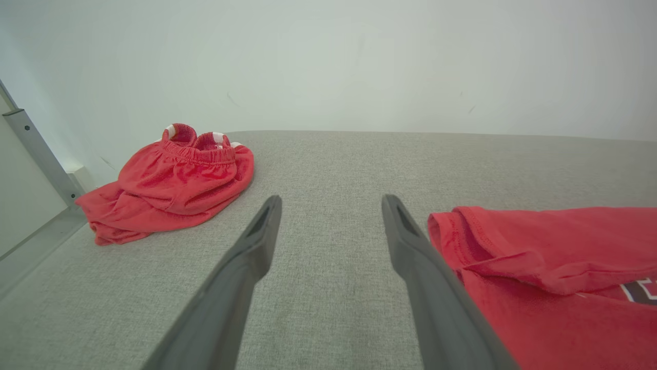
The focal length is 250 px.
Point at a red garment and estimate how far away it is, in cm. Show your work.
Location: (186, 175)
Edge pixels: (98, 243), (229, 142)
Size in pixels = sqrt((229 - 98)^2 + (243 - 142)^2) = 165 px
True size: about 17.1 cm
Depth = focal length * true size / size in pixels = 250 * 17.1 / 165 = 25.9 cm
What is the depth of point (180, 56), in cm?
55.8
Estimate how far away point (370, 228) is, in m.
0.236
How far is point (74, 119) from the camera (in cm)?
66.4
